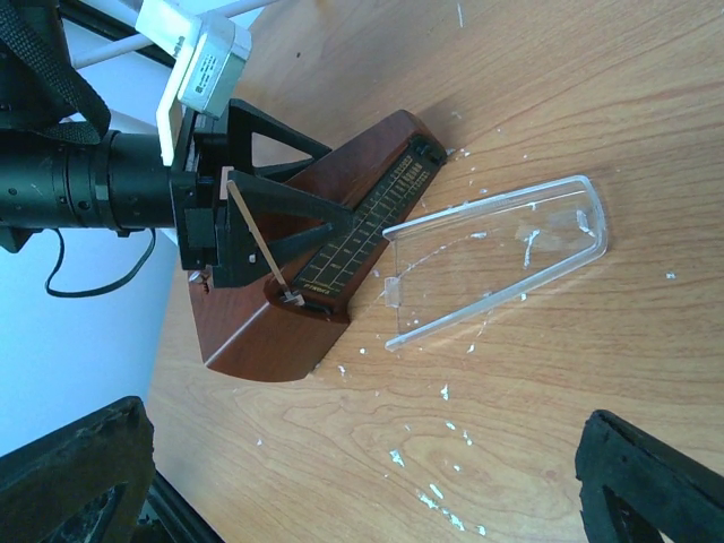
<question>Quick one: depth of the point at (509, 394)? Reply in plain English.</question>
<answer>The point at (509, 394) sits about 215 mm away.</answer>
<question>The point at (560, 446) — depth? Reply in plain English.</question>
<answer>Around 190 mm.</answer>
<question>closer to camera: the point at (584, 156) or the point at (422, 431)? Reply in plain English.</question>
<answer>The point at (584, 156) is closest.</answer>
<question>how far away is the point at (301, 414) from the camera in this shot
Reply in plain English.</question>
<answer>Roughly 355 mm.</answer>
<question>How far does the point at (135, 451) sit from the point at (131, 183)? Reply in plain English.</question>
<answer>It comes to 187 mm.</answer>
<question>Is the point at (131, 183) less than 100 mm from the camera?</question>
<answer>No.</answer>
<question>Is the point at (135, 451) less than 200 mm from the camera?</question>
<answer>Yes.</answer>
